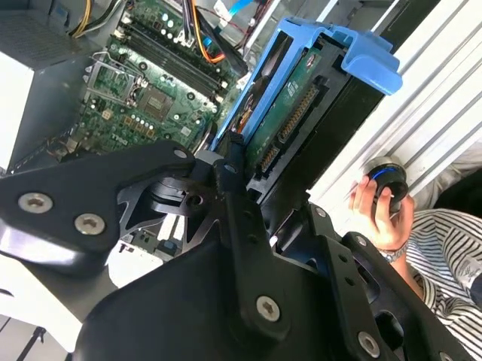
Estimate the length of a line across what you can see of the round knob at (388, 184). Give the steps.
Actual size ~ 9.4 cm
Endpoints: (379, 156), (397, 210)
Size in pixels = sqrt((397 - 379)**2 + (210 - 156)**2) = 57 px
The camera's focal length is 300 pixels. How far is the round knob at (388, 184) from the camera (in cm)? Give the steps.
Distance from the camera = focal length * actual size / size in pixels = 300 * 9.4 / 57 = 49.5 cm
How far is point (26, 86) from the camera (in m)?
0.284
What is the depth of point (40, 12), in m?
0.380
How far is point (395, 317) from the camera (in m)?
0.092
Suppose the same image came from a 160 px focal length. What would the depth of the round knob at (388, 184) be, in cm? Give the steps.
Distance from the camera = focal length * actual size / size in pixels = 160 * 9.4 / 57 = 26.4 cm
